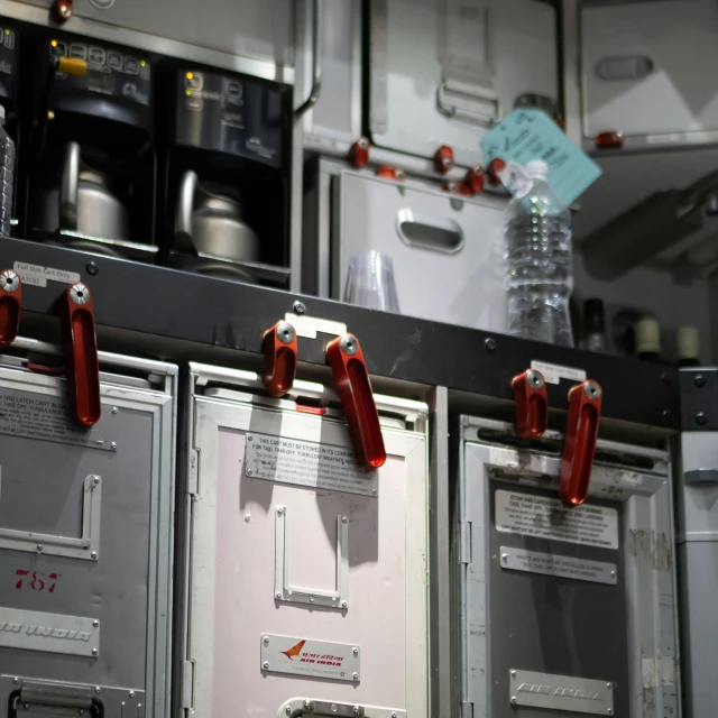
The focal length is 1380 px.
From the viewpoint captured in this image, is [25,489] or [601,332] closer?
[25,489]

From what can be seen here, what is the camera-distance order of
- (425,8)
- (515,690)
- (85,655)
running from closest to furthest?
(85,655)
(515,690)
(425,8)

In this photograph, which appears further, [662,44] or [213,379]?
[662,44]

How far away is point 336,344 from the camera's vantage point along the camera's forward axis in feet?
7.94

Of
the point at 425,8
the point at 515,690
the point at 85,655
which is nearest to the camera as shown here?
the point at 85,655

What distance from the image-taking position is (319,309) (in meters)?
2.46

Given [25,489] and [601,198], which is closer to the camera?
[25,489]

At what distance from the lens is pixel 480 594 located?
2.47 metres

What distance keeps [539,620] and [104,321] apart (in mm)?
952

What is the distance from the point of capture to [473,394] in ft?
8.50

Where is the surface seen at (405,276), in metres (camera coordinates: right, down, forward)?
(0.10, -0.17, 2.84)

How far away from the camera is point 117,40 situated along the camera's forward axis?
8.43ft

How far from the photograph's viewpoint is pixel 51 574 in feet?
6.86

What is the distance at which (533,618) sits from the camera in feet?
8.23

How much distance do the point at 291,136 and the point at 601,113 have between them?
0.83m

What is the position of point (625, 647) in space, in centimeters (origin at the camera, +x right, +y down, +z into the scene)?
(50, 54, 259)

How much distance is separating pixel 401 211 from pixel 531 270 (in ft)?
1.11

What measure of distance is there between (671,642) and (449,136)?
1.17 m

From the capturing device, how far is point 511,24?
10.4 feet

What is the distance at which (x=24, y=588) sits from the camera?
2.07 m

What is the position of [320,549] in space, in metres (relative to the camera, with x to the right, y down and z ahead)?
(-0.06, 0.32, 2.32)

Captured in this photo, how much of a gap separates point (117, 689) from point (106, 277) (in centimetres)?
66

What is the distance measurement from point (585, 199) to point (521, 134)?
519 millimetres
